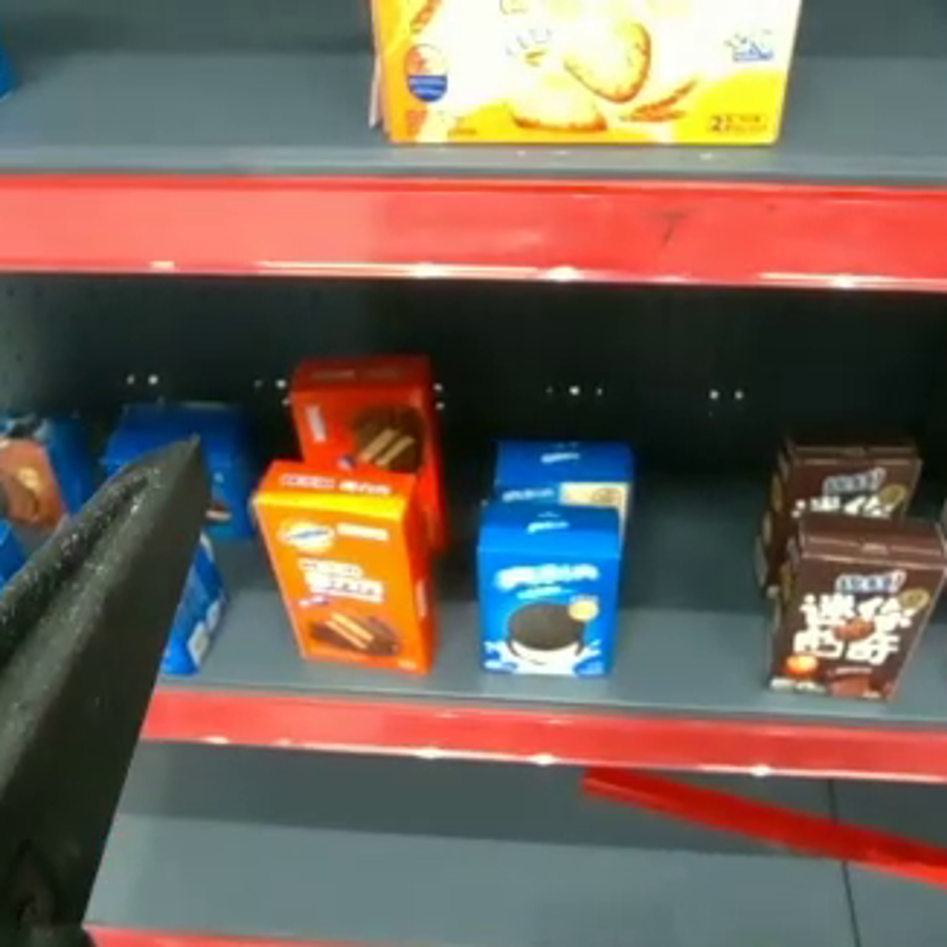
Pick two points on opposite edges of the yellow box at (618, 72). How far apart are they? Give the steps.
True size ≈ 16.8 cm
Edge pixels: (376, 72), (788, 72)
Size in the image = 788 - 376 = 412 px
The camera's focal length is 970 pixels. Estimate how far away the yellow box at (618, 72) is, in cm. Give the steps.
Depth = focal length · true size / size in the image = 970 · 16.8 / 412 = 39.6 cm
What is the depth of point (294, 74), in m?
0.482
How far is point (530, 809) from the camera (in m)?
1.064
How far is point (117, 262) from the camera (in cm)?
43.7
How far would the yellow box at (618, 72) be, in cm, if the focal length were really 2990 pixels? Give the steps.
Depth = focal length · true size / size in the image = 2990 · 16.8 / 412 = 121.9 cm
